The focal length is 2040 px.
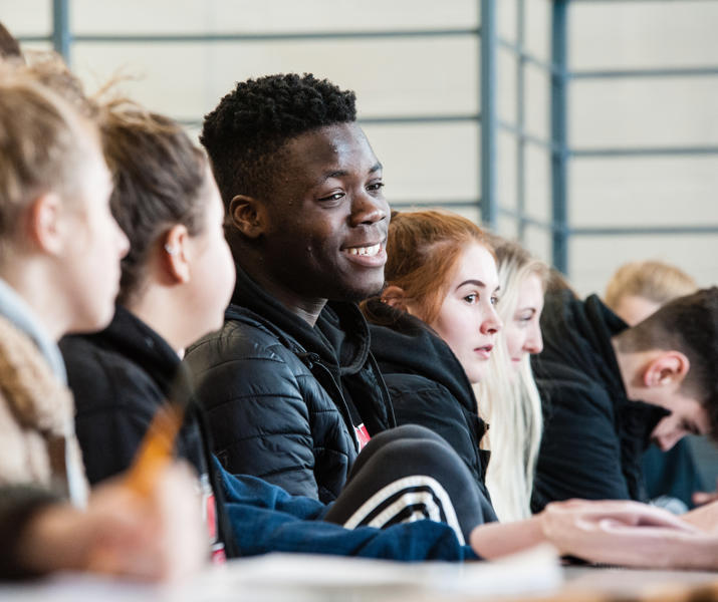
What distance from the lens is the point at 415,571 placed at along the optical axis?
137 centimetres

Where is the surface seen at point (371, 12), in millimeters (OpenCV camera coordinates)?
(79, -1894, 13377)

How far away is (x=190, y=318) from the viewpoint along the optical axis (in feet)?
8.73

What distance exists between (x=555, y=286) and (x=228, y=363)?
11.2 ft

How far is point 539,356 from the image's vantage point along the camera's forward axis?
6678 mm

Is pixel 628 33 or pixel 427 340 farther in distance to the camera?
pixel 628 33

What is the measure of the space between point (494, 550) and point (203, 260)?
1.80 ft

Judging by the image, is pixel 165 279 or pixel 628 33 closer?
pixel 165 279

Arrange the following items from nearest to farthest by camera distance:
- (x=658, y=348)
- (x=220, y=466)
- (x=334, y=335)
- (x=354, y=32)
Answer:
(x=220, y=466) → (x=334, y=335) → (x=658, y=348) → (x=354, y=32)

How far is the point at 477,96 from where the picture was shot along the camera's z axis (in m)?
13.1

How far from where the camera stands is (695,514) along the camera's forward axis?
284cm

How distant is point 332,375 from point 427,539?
5.25 feet

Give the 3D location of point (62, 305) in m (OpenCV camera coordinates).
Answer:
(-0.29, 0.00, 1.98)

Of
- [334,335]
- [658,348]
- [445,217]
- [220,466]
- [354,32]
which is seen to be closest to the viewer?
[220,466]

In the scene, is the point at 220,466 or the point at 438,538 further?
the point at 220,466

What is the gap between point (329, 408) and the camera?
391 centimetres

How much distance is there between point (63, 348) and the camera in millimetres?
2420

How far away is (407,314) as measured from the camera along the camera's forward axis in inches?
194

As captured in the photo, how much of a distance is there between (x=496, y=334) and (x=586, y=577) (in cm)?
338

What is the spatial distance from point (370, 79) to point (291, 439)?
977 centimetres

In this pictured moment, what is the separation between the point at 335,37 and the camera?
1331cm

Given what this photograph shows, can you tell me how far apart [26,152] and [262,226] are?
2.33m

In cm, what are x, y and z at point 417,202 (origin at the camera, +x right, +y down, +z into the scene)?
(38, -65, 1331)
